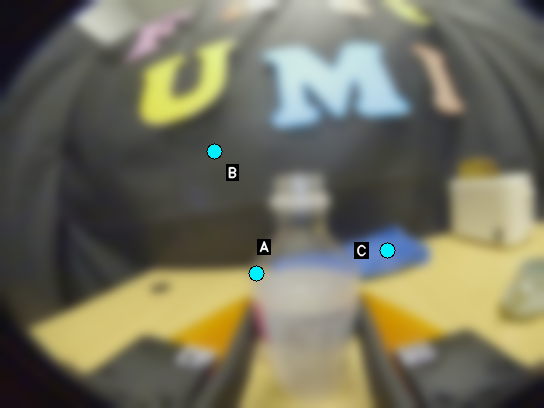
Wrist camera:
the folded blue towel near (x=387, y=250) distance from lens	39.1 centimetres
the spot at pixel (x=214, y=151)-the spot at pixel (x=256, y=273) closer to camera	the spot at pixel (x=256, y=273)
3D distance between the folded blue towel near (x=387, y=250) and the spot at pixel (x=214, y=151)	45.5 centimetres
